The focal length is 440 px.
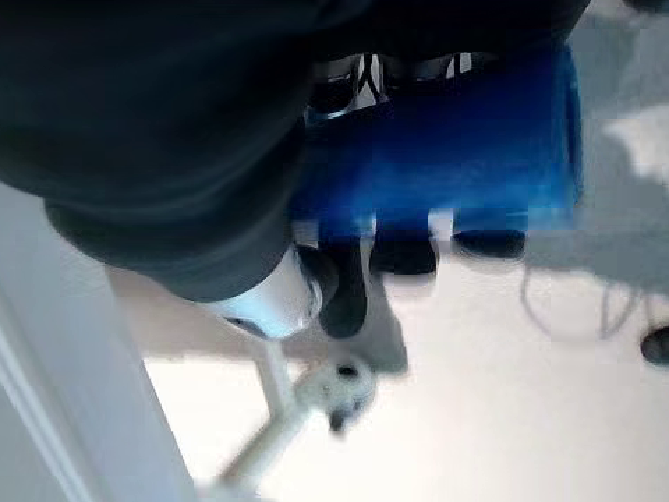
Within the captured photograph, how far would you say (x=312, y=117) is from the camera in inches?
6.18

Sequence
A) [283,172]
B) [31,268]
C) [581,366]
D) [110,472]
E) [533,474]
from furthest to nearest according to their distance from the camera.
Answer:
1. [533,474]
2. [581,366]
3. [110,472]
4. [31,268]
5. [283,172]

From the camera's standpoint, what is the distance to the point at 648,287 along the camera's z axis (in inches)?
22.09

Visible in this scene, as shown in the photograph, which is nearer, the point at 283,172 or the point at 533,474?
the point at 283,172

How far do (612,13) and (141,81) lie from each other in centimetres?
60.4

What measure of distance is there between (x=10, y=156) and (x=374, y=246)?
0.09m

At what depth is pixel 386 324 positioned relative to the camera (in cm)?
75.8

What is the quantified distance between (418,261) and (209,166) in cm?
8.1

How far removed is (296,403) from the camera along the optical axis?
2.175ft

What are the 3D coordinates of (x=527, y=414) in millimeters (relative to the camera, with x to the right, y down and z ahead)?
(318, 269, 694)

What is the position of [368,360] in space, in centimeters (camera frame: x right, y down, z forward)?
(6.4, 20.3, 79.8)

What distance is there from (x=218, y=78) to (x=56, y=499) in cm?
16.3

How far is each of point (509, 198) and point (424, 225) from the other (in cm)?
1.9

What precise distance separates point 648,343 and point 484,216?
64.5cm

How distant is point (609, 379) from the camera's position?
620mm

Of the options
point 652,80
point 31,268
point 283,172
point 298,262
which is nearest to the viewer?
point 283,172

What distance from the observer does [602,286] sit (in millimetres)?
586

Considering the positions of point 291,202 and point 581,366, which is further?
point 581,366

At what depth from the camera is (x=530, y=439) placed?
0.71 metres

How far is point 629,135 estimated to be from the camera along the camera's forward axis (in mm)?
524

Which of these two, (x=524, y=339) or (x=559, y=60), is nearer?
(x=559, y=60)

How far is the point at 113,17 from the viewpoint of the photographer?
0.04 m

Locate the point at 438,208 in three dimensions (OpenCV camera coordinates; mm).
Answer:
(21, -9, 91)
